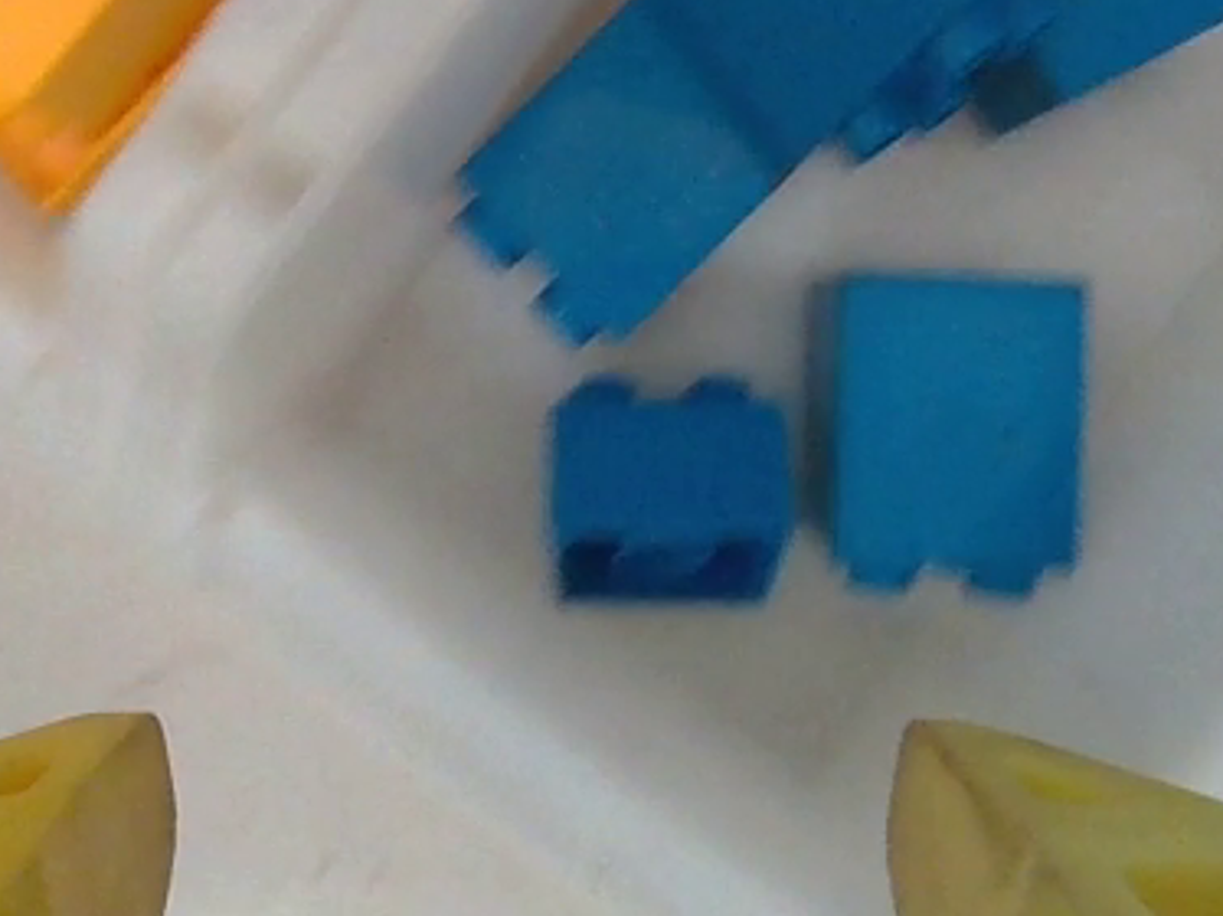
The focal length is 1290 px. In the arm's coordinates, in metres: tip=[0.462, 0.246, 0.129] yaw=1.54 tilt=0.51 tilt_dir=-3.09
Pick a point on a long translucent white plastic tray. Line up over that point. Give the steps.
Long translucent white plastic tray: at (354, 60)
Spot straight below the gripper: (559, 589)
Offset right in the image ≈ -0.020 m
Offset up in the image ≈ 0.060 m
Image right, in the arm's axes = (cos(yaw), sin(yaw)) = (cos(1.54), sin(1.54)) = (0.031, 1.000)
Image up, in the arm's axes = (-sin(yaw), cos(yaw)) = (-1.000, 0.031)
Move = offset right · image right + offset up · image up = -0.020 · (0.031, 1.000) + 0.060 · (-1.000, 0.031) = (-0.061, -0.018) m
New position = tip + move = (0.462, 0.246) + (-0.061, -0.018) = (0.401, 0.228) m
Length of the move = √((-0.061)² + (-0.018)²) = 0.064 m
Lined up already (within 0.02 m)? 0.064 ≥ 0.02, so no
